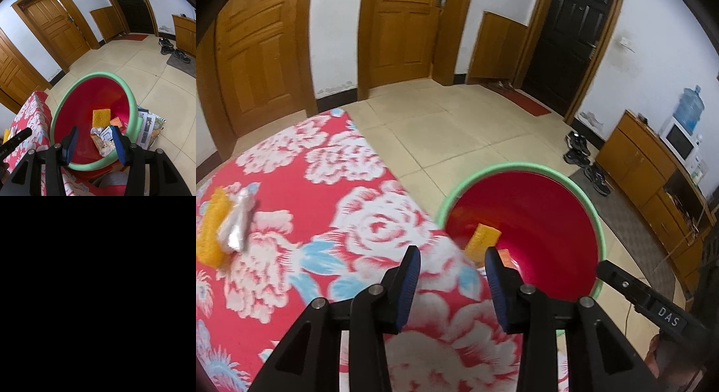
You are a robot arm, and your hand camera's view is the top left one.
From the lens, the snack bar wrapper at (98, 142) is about 0.36m away.
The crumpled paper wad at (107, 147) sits 0.31m from the camera.
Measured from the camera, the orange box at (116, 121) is 0.37m away.
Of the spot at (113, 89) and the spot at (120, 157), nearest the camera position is the spot at (120, 157).
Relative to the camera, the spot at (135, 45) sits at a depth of 1.37m.
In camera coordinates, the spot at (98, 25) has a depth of 1.55m.
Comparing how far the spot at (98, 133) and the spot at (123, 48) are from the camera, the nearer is the spot at (98, 133).
